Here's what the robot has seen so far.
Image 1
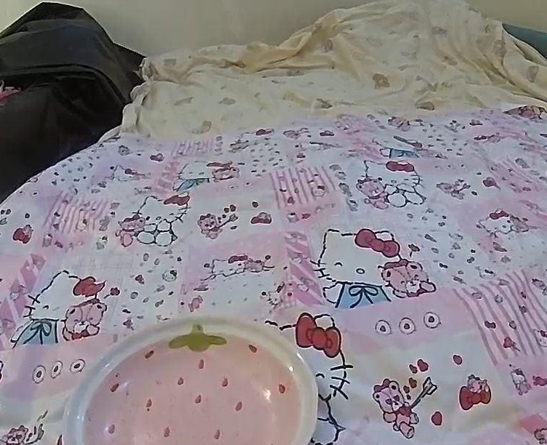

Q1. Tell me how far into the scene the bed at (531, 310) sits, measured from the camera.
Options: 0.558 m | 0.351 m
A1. 0.351 m

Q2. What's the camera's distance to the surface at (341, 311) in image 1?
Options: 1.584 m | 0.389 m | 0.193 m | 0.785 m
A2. 0.389 m

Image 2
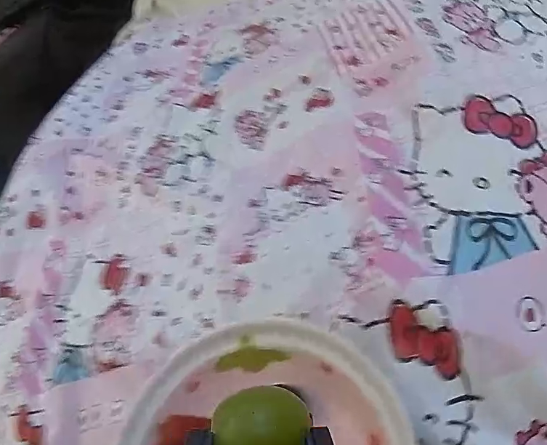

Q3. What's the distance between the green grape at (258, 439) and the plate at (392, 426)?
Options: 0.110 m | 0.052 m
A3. 0.110 m

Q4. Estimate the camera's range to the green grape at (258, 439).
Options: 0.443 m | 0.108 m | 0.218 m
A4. 0.108 m

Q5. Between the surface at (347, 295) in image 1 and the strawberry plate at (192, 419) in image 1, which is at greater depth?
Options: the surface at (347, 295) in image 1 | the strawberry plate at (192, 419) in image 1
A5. the surface at (347, 295) in image 1

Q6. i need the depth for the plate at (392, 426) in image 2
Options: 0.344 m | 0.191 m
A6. 0.191 m

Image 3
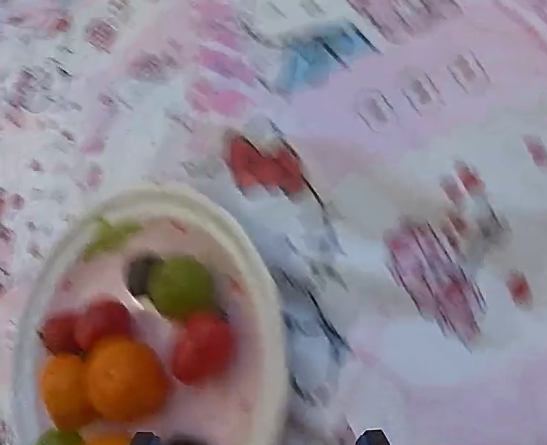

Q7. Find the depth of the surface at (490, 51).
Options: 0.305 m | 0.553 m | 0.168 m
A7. 0.168 m

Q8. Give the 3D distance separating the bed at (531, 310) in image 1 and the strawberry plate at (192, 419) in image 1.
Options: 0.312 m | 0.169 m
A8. 0.312 m

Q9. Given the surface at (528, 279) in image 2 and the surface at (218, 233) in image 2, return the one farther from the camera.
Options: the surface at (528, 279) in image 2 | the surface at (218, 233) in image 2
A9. the surface at (218, 233) in image 2

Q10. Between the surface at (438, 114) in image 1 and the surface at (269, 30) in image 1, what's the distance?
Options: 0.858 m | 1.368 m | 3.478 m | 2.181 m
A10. 0.858 m

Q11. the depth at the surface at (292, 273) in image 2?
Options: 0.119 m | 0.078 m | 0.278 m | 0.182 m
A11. 0.278 m

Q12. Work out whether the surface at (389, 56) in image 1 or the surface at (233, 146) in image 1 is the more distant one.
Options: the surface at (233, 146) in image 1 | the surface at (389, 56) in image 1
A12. the surface at (389, 56) in image 1

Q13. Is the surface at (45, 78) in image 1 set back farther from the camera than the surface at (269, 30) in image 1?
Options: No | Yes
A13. No

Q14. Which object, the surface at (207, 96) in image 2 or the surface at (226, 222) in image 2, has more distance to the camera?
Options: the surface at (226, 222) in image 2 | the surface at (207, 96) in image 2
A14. the surface at (207, 96) in image 2

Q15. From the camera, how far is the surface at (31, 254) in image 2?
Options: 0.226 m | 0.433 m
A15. 0.433 m

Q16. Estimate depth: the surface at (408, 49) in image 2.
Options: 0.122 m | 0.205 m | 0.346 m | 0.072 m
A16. 0.346 m

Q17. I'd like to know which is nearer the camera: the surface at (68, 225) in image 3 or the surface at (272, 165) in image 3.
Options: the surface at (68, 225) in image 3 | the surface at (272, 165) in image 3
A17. the surface at (272, 165) in image 3

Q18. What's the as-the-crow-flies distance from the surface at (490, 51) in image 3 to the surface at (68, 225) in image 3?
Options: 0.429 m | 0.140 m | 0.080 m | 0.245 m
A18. 0.245 m

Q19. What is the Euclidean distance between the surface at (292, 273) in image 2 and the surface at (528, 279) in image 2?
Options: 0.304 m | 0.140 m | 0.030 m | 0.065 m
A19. 0.140 m

